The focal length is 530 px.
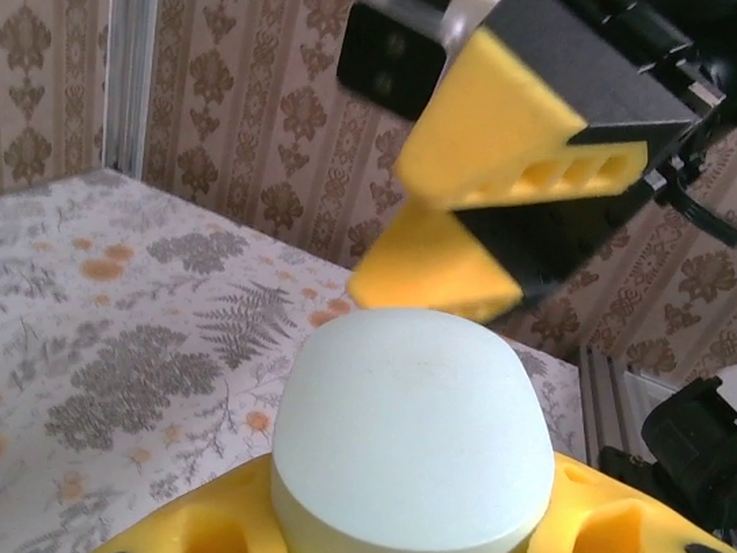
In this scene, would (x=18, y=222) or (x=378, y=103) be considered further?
(x=18, y=222)

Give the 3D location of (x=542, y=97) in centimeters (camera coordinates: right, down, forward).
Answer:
(3.7, -3.8, 11.2)

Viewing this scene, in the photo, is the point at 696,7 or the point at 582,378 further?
the point at 582,378

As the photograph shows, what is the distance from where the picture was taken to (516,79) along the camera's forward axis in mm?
114

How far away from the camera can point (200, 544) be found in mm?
70

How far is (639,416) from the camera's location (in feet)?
1.99

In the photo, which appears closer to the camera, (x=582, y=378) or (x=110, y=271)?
(x=110, y=271)

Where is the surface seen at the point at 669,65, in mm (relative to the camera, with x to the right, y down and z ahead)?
(86, -60, 148)

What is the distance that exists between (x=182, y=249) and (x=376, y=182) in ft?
0.87

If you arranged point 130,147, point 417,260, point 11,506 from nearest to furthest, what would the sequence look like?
point 417,260 < point 11,506 < point 130,147

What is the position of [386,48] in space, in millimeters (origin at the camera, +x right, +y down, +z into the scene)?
(7, -87, 203)

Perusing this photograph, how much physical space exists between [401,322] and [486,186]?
0.159 ft

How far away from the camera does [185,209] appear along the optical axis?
729mm

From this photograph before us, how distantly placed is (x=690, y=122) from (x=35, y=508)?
0.39 metres

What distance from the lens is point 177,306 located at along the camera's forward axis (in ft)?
1.78

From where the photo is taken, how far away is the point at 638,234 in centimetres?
64.3

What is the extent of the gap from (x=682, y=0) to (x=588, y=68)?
10.6cm

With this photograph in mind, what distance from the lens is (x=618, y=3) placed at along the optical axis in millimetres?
154

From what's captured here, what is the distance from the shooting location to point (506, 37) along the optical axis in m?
0.12

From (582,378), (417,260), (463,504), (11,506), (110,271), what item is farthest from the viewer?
(582,378)

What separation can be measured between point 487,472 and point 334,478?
1.9cm

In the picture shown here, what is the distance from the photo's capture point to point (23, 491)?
335 millimetres

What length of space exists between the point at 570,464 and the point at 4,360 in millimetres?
466
